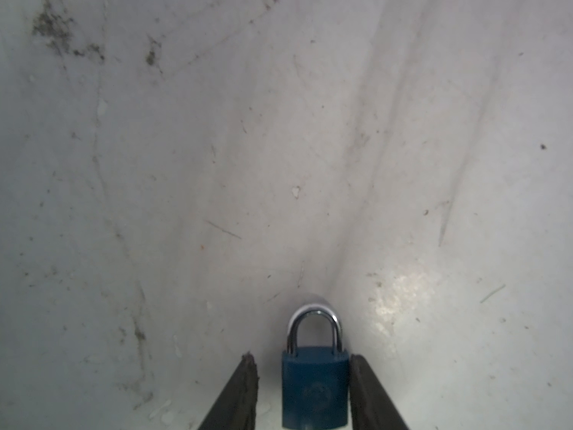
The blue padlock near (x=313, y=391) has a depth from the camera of 9.1 centimetres.
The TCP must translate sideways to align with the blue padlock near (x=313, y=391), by 0.4 centimetres to the right.
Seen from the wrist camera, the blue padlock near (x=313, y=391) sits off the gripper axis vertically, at 0.2 centimetres down.
